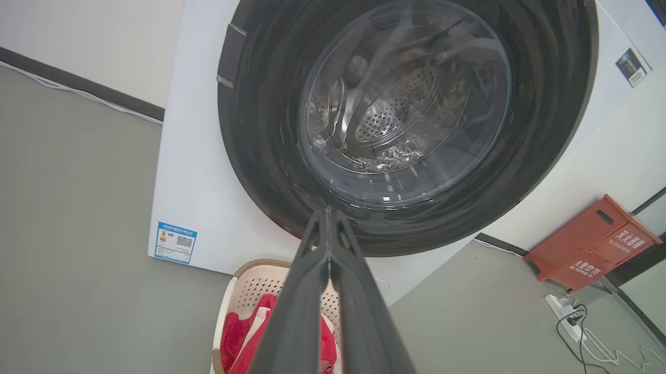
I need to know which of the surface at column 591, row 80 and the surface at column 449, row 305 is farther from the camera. The surface at column 449, row 305.
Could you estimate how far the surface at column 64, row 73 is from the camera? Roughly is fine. 0.94 m.
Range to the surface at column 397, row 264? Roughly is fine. 0.58 m.
